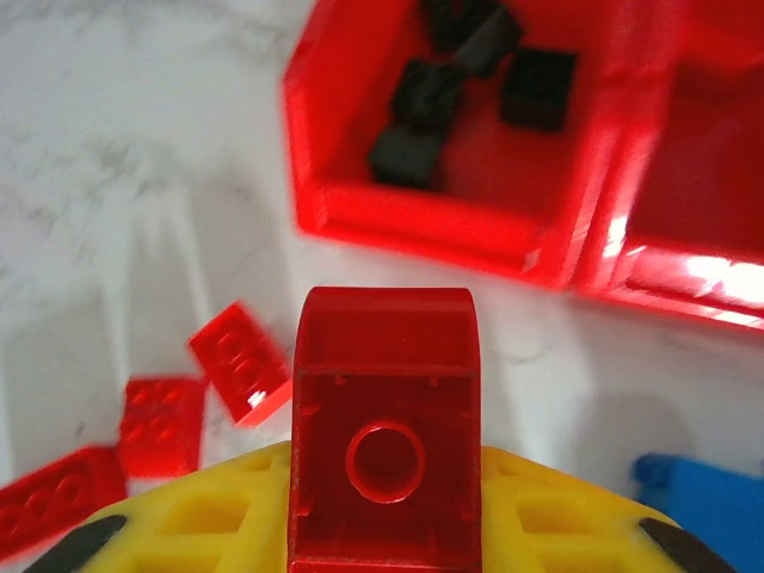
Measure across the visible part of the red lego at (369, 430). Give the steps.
True size ≈ 3.0 cm
Endpoints: (293, 430), (479, 430)
Apparent size = 479 - 293 = 186 px
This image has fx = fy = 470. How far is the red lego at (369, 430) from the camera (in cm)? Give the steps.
Distance = focal length · true size / apparent size = 470 · 3.0 / 186 = 7.6 cm
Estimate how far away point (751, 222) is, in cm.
19.8
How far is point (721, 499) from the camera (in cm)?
14.8
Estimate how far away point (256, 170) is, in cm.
26.4
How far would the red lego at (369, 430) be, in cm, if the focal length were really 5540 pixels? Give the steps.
Distance = focal length · true size / apparent size = 5540 · 3.0 / 186 = 89.4 cm
